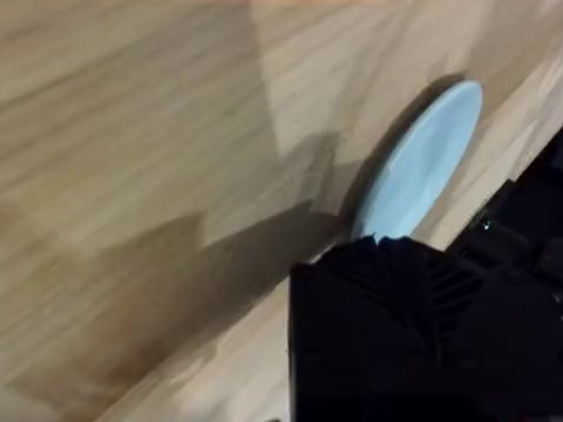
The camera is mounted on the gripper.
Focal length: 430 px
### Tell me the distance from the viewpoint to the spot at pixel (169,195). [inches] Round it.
Maybe 4 in.

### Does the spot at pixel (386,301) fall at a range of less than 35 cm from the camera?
yep

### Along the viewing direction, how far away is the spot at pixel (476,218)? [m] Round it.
Approximately 0.56 m.

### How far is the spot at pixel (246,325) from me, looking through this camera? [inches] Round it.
That's 7 in.

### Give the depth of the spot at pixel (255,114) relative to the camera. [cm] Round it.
It's 11 cm away.

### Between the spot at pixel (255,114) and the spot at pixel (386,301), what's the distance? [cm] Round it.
Around 8 cm, point to point.

